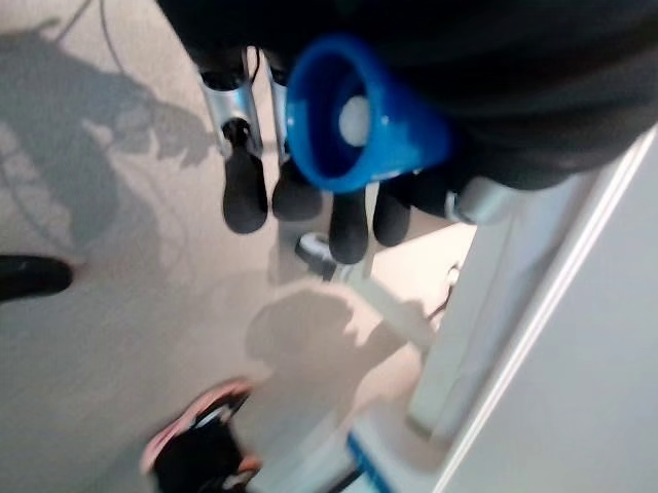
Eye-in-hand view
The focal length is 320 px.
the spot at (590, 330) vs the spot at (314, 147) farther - The spot at (590, 330)
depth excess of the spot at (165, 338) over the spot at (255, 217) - 522 millimetres
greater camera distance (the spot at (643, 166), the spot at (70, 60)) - The spot at (70, 60)
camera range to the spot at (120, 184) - 482 millimetres
